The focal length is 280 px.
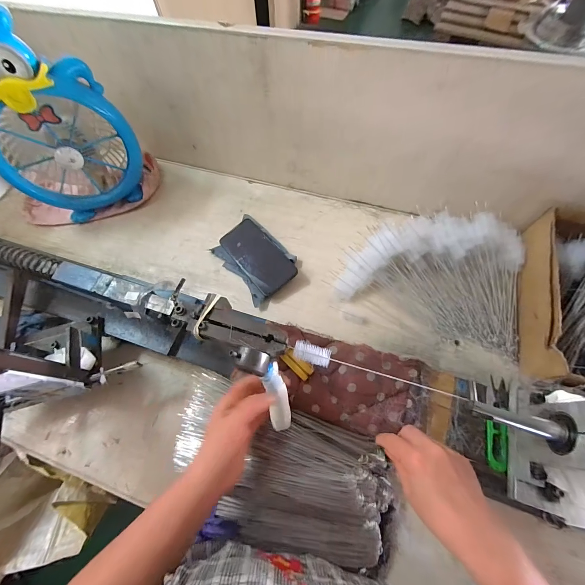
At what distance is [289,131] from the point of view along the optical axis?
510mm

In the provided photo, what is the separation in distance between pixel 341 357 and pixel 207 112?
0.508m

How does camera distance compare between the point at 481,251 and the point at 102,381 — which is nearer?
the point at 102,381

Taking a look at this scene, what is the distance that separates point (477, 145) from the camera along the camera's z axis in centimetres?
43.4

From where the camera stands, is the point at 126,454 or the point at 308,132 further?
the point at 308,132

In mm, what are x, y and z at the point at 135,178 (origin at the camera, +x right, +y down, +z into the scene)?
(-328, -238, 593)

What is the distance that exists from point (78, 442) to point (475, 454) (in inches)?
22.29

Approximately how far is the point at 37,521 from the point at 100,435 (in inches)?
10.33

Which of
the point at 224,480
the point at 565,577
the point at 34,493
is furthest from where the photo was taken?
the point at 34,493

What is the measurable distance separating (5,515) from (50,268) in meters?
0.461

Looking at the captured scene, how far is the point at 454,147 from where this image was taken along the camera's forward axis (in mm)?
454

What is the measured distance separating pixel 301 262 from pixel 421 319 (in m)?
0.234

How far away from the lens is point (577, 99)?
34.2cm

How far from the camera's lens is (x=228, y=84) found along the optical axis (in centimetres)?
47.4

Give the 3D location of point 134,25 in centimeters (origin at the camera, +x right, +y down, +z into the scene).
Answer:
(-23.5, -39.6, 42.2)

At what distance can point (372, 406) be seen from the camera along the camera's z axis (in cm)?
37.9

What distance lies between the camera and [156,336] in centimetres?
44.2

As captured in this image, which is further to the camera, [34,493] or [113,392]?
[34,493]

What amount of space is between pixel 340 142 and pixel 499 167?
0.257m

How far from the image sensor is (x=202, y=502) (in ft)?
0.955

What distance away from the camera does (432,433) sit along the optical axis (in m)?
0.373

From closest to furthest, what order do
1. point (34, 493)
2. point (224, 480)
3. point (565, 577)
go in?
point (224, 480) < point (565, 577) < point (34, 493)

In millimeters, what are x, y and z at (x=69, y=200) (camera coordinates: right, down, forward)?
(-441, -183, 564)
